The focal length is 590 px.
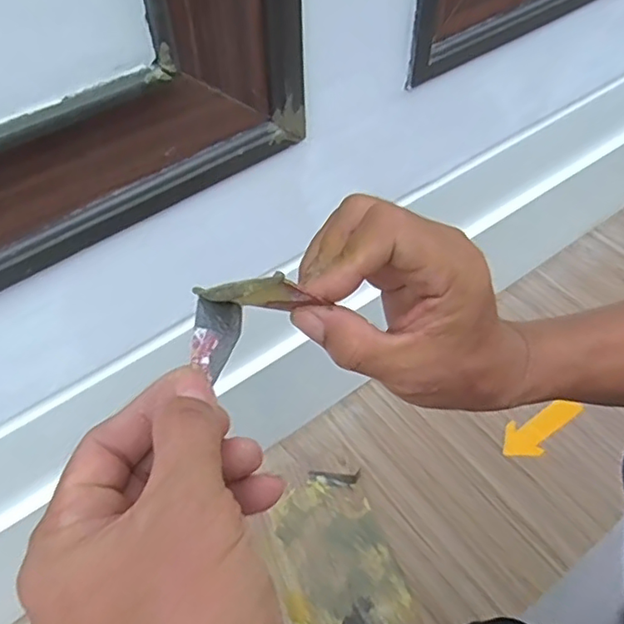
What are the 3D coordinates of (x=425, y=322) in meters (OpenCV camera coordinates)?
(0.051, 0.005, 0.268)

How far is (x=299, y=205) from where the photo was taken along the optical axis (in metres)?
0.485

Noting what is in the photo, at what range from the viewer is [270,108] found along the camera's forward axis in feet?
1.324

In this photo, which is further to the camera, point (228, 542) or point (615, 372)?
point (615, 372)

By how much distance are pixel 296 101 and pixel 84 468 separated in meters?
0.291

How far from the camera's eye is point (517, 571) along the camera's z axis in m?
0.636

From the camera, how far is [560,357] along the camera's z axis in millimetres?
312

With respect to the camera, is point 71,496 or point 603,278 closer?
point 71,496

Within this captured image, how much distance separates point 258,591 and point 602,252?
2.862 feet

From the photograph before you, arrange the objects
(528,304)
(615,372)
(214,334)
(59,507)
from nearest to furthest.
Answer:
(59,507) → (214,334) → (615,372) → (528,304)

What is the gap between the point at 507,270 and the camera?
2.001 metres

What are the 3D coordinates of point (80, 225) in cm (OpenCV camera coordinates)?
(-14.5, -5.4, 36.3)

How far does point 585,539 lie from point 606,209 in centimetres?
132.7

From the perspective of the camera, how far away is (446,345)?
0.878 ft

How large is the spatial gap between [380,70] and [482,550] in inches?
19.72

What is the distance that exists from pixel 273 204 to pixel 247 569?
33.4 centimetres

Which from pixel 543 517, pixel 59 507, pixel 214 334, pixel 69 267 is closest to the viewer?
pixel 59 507

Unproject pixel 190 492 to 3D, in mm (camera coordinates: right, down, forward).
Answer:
(-36, 54, 176)

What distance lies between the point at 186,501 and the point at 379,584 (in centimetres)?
51.8

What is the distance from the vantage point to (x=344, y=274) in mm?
251

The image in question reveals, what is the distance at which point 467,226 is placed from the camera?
1008 mm

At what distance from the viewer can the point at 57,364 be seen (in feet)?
1.384

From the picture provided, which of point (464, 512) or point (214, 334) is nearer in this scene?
point (214, 334)
